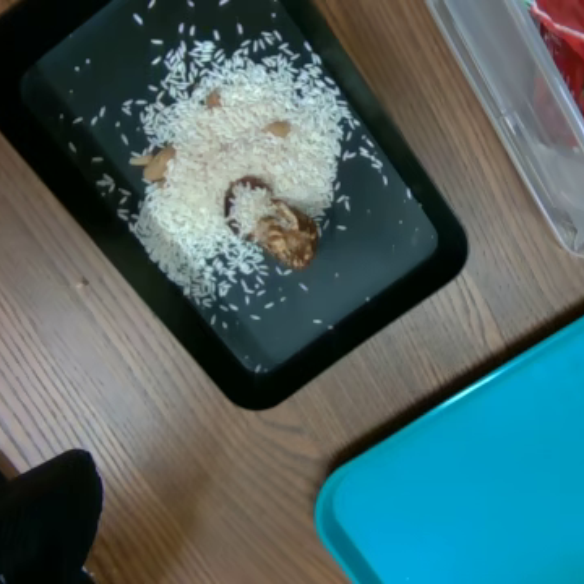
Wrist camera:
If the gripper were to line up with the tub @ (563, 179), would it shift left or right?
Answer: right
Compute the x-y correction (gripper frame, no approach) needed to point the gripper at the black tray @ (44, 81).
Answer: left by 19 cm and up by 5 cm
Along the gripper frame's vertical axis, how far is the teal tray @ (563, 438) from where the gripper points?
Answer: down by 21 cm
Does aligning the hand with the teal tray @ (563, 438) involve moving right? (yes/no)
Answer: yes
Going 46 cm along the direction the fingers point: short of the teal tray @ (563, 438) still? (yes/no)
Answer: no
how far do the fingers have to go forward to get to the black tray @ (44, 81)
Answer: approximately 28 cm
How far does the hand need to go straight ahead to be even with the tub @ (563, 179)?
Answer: approximately 28 cm
